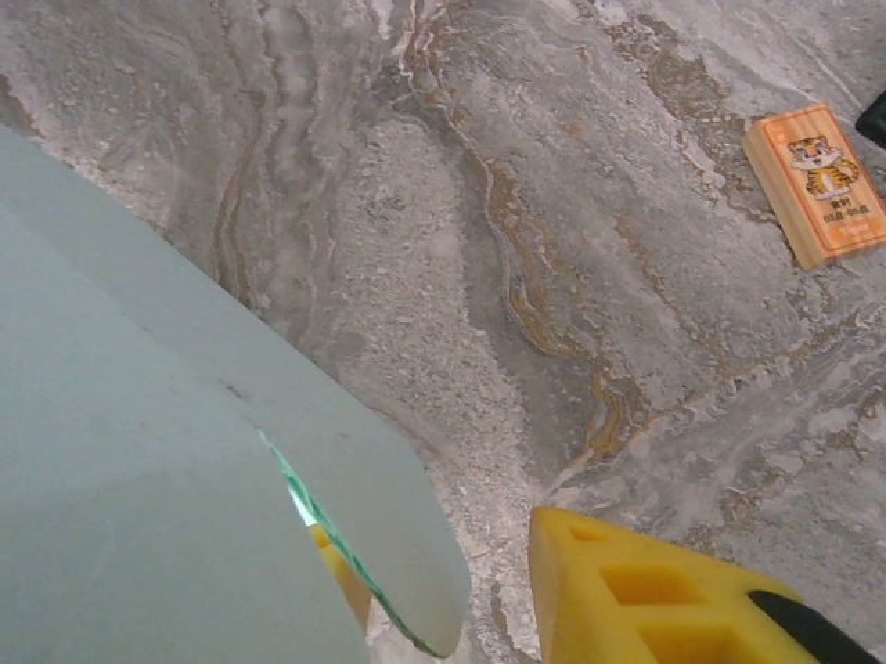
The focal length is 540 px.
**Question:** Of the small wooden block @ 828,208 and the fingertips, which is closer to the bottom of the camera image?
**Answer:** The fingertips are closer to the bottom edge than the small wooden block @ 828,208.

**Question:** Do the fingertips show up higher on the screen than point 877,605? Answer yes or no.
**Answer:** Yes.

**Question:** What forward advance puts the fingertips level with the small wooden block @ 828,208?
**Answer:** It's 5 inches.

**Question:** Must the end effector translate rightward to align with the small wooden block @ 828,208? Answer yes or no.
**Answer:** yes

